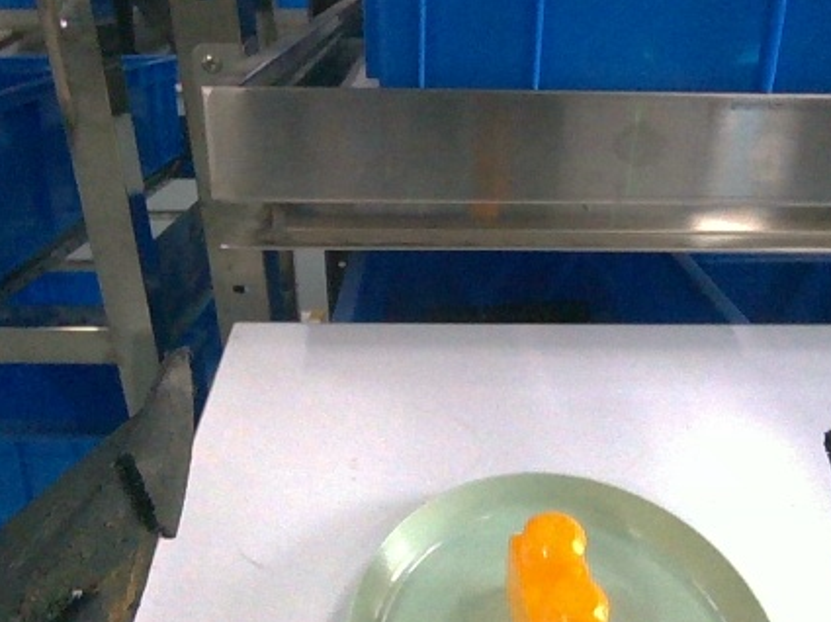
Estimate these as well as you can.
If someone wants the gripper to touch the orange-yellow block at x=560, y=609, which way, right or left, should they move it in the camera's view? right
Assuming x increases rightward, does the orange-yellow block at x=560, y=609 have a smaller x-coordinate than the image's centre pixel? no
